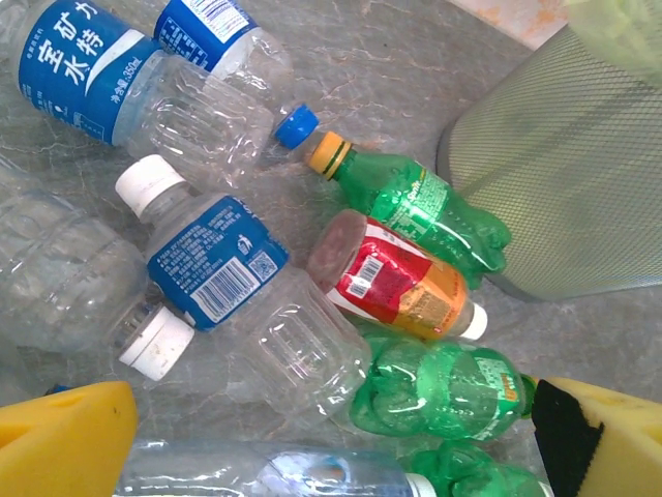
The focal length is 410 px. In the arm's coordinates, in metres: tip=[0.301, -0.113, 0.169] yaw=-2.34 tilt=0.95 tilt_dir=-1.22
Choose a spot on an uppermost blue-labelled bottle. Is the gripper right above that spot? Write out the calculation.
Uppermost blue-labelled bottle: at (123, 78)
Where the gripper would land: (186, 404)
Offset right in the image ~ -0.060 m
Offset up in the image ~ 0.149 m
Image right, in the arm's axes = (cos(yaw), sin(yaw)) = (cos(-2.34), sin(-2.34)) = (-0.696, -0.718)
Image up, in the arm's axes = (-sin(yaw), cos(yaw)) = (0.718, -0.696)
Move = offset right * image right + offset up * image up = -0.060 * (-0.696, -0.718) + 0.149 * (0.718, -0.696) = (0.149, -0.061) m
New position = tip + move = (0.301, -0.113) + (0.149, -0.061) = (0.450, -0.174) m
Length of the move = sqrt(0.149**2 + (-0.061)**2) = 0.161 m
Lined up (within 0.02 m)? 0.161 >= 0.02, so no
